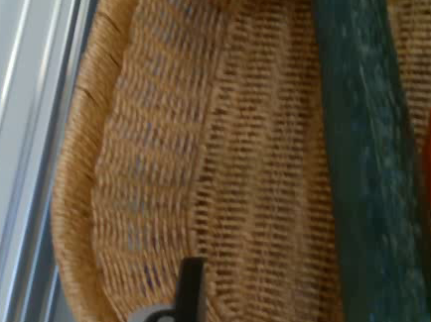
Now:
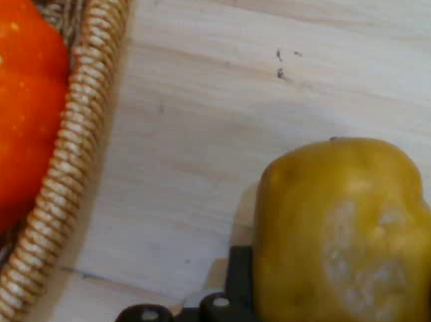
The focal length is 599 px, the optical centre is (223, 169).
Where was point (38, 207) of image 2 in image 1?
out of view
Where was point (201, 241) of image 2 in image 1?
out of view
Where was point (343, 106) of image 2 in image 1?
out of view
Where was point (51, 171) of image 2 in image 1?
out of view
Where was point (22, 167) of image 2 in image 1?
out of view
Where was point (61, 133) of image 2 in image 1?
out of view
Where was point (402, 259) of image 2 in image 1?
out of view
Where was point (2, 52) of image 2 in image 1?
out of view
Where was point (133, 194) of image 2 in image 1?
out of view
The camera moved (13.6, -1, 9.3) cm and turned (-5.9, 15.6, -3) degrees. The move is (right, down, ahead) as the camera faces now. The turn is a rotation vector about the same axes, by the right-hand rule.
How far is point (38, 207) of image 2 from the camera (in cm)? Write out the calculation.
Same point in image 1: out of view, so can't triangulate
Depth by eye ≈ 15.4 cm
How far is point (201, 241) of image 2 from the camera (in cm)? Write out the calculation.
Same point in image 1: out of view, so can't triangulate
Depth by eye ≈ 22.4 cm
